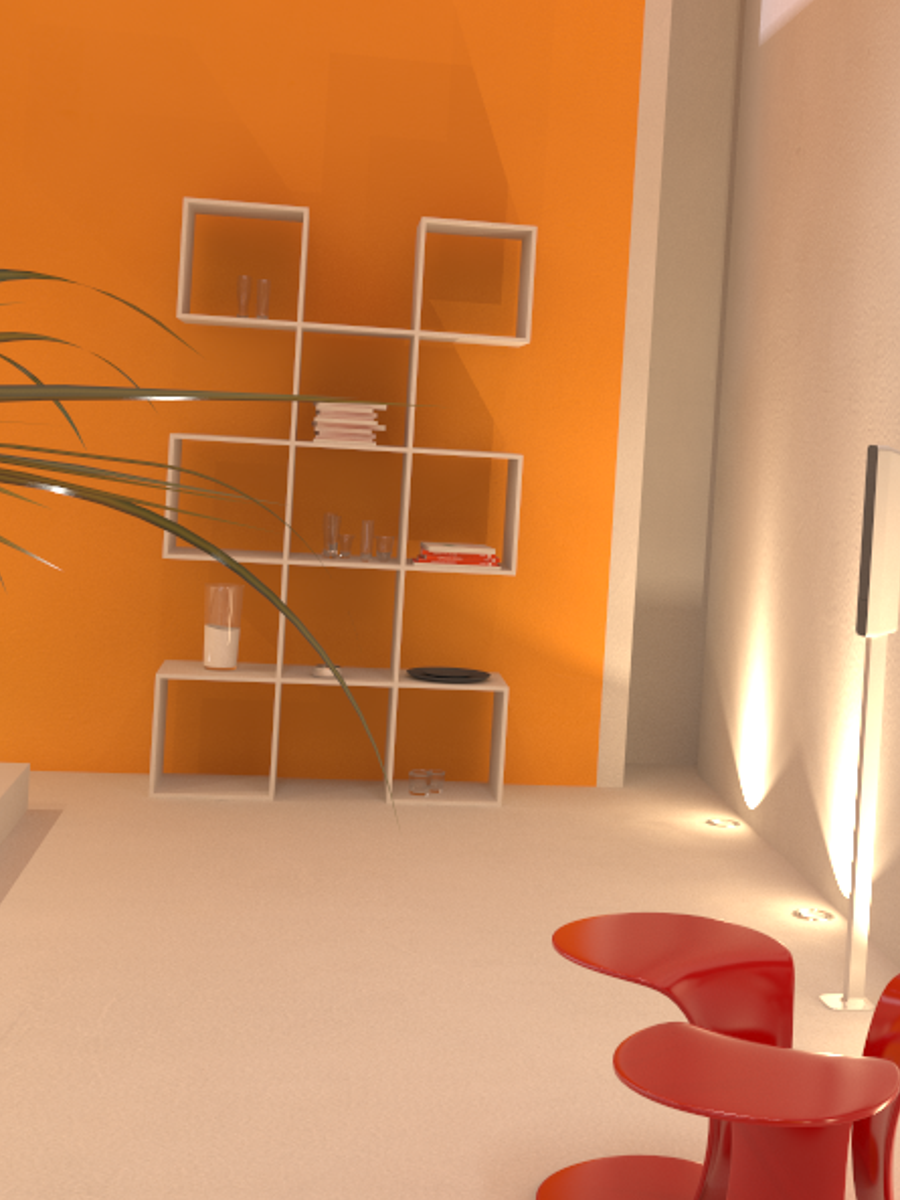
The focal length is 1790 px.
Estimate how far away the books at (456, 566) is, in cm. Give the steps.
Opposite edges: (410, 562), (502, 567)
True size ≈ 31.9 cm
Apparent size = √((502 − 410)² + (567 − 562)²) = 92 px
Distance from the camera = focal length × true size / apparent size = 1790 × 31.9 / 92 = 620.7 cm
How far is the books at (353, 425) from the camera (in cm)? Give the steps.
Opposite edges: (312, 422), (384, 425)
True size ≈ 25.0 cm
Apparent size = √((384 − 312)² + (425 − 422)²) = 72 px
Distance from the camera = focal length × true size / apparent size = 1790 × 25.0 / 72 = 621.5 cm
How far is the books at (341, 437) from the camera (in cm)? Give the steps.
Opposite edges: (315, 437), (375, 438)
True size ≈ 21.0 cm
Apparent size = √((375 − 315)² + (438 − 437)²) = 60 px
Distance from the camera = focal length × true size / apparent size = 1790 × 21.0 / 60 = 626.5 cm
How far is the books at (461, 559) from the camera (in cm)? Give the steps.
Opposite edges: (415, 560), (498, 560)
True size ≈ 29.1 cm
Apparent size = 498 − 415 = 83 px
Distance from the camera = focal length × true size / apparent size = 1790 × 29.1 / 83 = 627.6 cm
